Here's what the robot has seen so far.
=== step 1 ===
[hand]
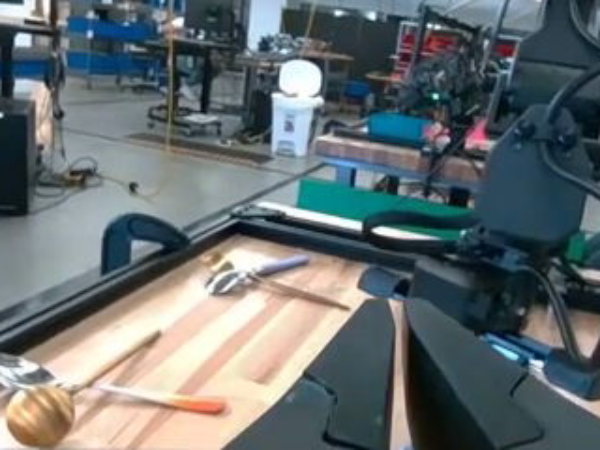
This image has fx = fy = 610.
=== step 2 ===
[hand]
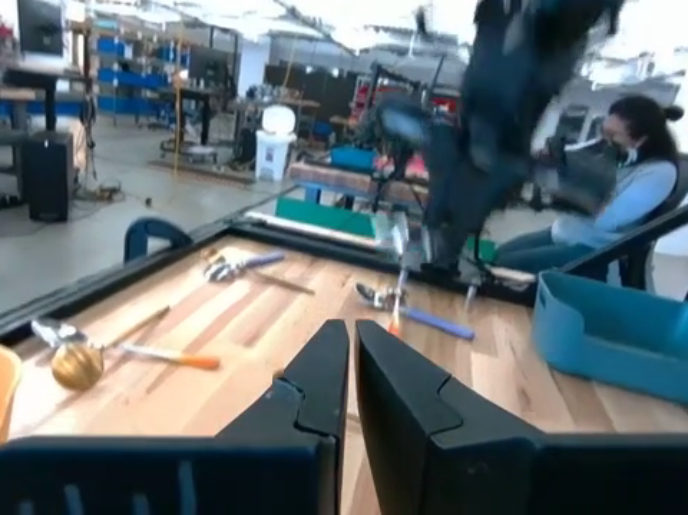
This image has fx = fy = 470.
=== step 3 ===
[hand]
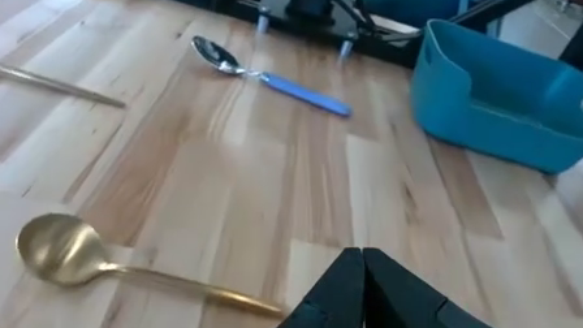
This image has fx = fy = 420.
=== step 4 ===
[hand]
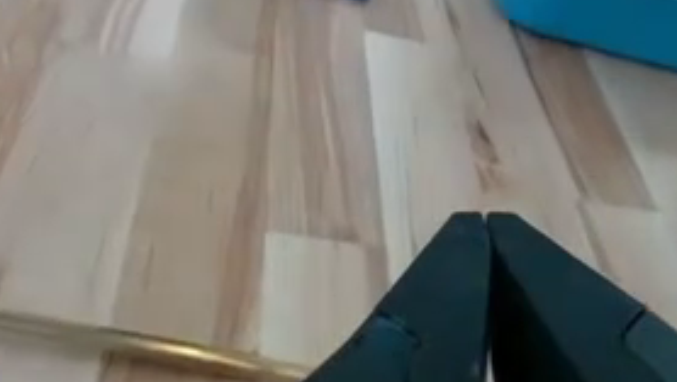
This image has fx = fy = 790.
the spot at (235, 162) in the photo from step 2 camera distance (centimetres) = 553
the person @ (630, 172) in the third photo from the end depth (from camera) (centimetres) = 170
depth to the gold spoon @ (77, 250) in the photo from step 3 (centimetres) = 23
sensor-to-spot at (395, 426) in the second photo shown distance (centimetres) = 7
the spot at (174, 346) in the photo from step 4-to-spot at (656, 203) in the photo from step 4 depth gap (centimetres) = 11
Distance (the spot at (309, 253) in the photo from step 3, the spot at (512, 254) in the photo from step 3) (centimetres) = 17
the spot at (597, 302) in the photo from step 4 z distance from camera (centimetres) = 8
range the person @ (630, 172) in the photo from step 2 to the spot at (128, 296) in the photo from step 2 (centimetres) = 176
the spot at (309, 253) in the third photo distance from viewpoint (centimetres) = 27
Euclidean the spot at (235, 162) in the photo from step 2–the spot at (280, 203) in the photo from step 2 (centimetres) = 392
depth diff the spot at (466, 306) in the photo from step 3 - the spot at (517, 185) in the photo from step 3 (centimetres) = -14
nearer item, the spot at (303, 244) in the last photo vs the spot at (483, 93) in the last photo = spot at (303, 244) in the last photo
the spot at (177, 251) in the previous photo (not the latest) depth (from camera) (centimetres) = 24
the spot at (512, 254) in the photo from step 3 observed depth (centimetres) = 31
